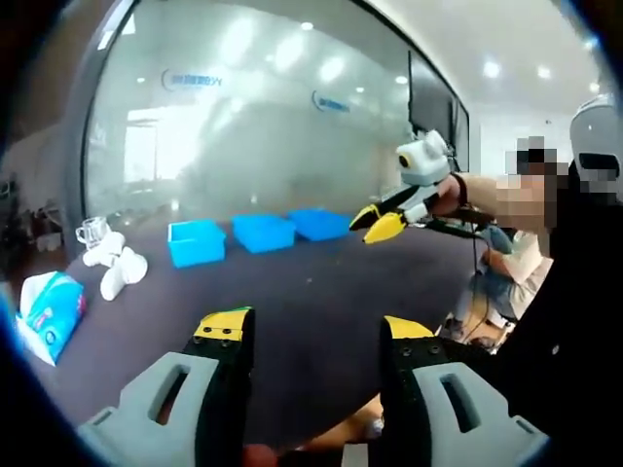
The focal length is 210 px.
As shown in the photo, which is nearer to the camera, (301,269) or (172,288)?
(172,288)

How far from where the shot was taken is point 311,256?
431 mm

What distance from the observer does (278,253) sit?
17.21 inches

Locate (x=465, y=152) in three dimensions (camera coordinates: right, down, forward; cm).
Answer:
(247.0, -120.8, 265.4)

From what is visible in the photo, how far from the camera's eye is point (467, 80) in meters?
1.705

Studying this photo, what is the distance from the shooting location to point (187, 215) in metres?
0.615

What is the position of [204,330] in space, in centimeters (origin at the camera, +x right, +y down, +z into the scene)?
(-5.0, 4.7, 7.3)

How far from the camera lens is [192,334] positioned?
177mm

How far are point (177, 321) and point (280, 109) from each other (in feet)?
2.608

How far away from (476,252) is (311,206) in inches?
27.73

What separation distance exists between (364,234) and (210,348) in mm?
565

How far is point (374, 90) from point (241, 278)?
1240 millimetres

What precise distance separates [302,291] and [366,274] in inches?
4.91

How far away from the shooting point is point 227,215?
0.712 meters

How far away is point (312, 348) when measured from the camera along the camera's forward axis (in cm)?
18.5

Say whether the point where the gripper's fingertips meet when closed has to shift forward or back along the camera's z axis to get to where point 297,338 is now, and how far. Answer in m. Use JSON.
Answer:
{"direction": "forward", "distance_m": 0.075}

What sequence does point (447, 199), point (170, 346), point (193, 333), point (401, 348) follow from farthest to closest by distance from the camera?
point (447, 199) > point (193, 333) > point (170, 346) > point (401, 348)

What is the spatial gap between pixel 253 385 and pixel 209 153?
2.273 feet

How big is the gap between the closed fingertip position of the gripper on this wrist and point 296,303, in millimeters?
155

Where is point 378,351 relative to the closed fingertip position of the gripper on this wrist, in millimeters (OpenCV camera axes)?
(65, 82, 55)

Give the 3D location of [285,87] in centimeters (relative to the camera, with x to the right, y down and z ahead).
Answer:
(-13.4, -56.9, 71.2)

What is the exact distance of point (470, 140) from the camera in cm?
264.9

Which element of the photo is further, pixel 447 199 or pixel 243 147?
pixel 243 147

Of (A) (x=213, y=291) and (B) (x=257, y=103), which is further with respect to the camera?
(B) (x=257, y=103)

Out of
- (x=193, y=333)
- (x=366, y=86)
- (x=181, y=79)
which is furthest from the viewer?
(x=366, y=86)

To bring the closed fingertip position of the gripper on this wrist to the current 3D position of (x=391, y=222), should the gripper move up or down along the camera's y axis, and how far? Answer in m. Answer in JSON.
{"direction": "up", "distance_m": 0.053}

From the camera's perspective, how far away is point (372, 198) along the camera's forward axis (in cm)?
122.2
